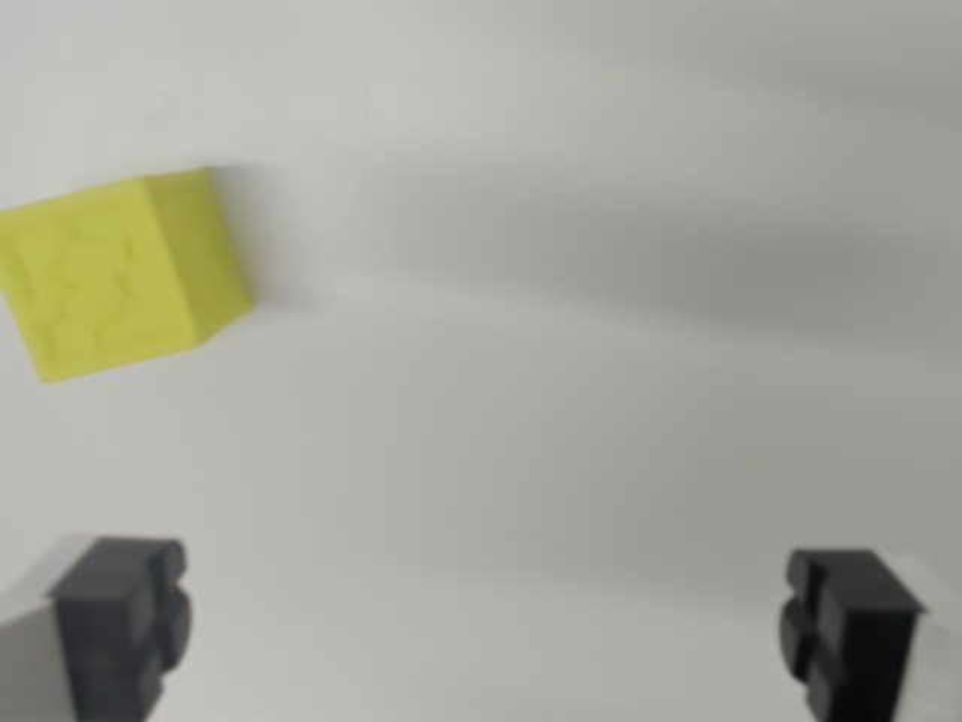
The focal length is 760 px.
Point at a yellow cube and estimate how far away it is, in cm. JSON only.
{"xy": [117, 271], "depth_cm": 23.3}
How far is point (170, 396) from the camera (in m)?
0.29
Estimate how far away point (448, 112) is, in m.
0.27
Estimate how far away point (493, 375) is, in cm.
29.1
